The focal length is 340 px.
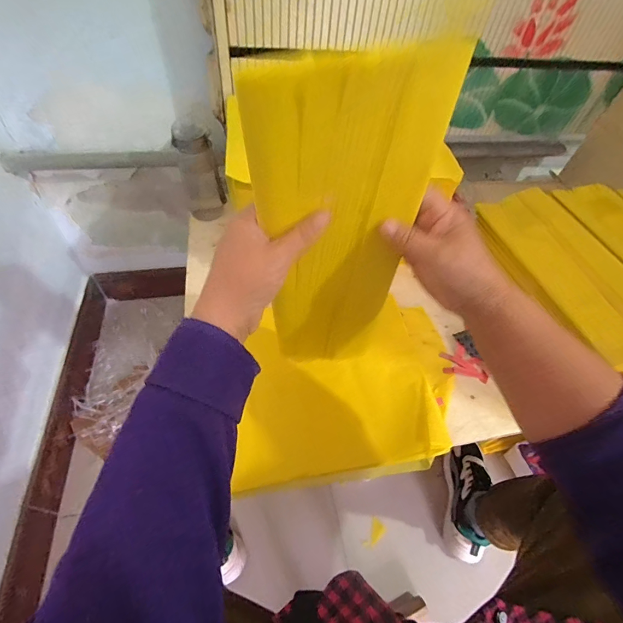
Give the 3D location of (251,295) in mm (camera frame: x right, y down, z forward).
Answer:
(-42, -11, 237)

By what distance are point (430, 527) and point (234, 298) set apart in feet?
2.645

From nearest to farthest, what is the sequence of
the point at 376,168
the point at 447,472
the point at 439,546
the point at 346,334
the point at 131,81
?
1. the point at 376,168
2. the point at 346,334
3. the point at 131,81
4. the point at 439,546
5. the point at 447,472

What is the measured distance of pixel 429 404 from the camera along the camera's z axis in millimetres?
475

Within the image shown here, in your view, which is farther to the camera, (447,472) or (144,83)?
(447,472)

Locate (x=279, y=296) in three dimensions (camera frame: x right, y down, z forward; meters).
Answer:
(-0.031, -0.015, 0.329)

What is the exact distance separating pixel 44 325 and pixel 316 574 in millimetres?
804

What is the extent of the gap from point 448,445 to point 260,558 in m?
0.517

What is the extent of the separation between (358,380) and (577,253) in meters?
0.425

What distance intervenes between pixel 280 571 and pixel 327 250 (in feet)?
2.386

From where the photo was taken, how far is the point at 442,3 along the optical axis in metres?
0.596

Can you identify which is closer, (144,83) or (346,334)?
(346,334)

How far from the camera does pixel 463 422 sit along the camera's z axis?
483 millimetres

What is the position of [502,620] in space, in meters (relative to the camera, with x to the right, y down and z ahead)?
(0.189, 0.306, 0.334)

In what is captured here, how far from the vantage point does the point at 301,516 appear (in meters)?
0.761

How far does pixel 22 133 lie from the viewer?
707 mm

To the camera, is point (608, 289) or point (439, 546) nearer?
point (608, 289)

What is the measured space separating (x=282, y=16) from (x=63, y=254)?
0.740 m

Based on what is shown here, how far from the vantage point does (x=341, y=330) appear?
0.421 m

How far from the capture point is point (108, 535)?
18.9 centimetres

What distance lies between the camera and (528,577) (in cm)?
39.0

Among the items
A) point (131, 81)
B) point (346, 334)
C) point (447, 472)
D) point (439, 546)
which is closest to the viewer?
point (346, 334)

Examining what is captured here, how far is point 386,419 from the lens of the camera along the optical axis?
1.533ft
